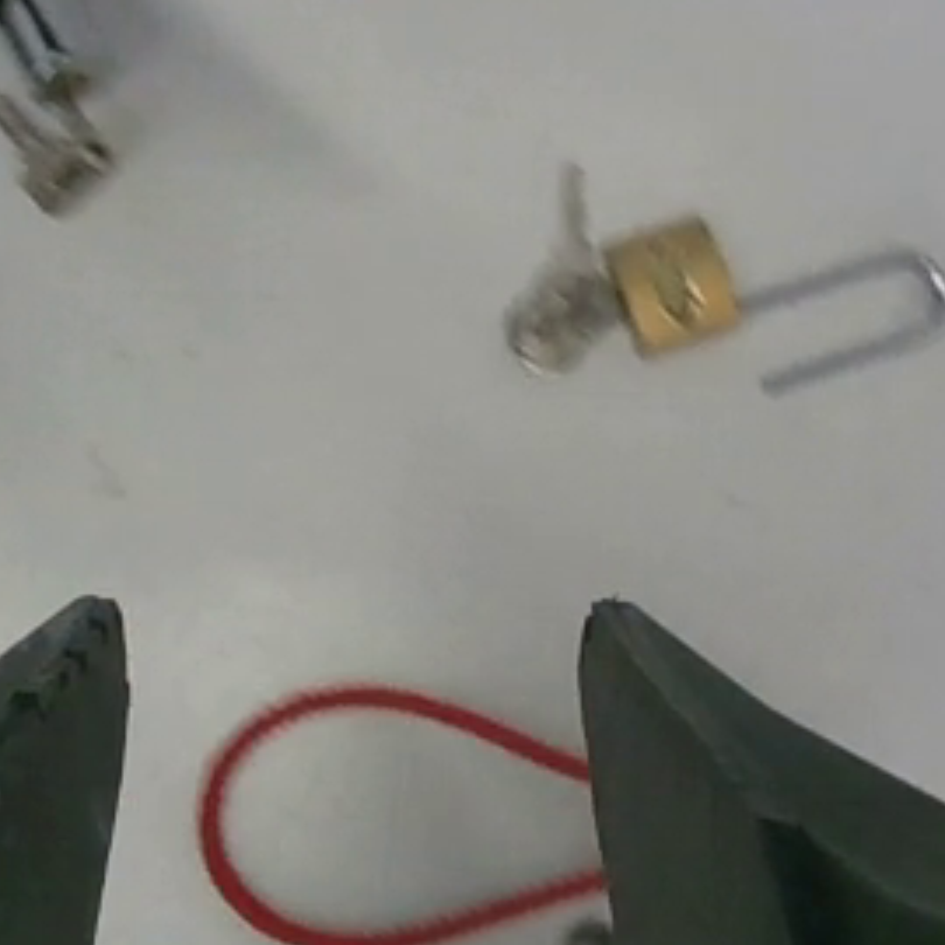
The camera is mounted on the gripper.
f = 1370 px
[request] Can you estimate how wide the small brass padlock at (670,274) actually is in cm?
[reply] About 2.8 cm
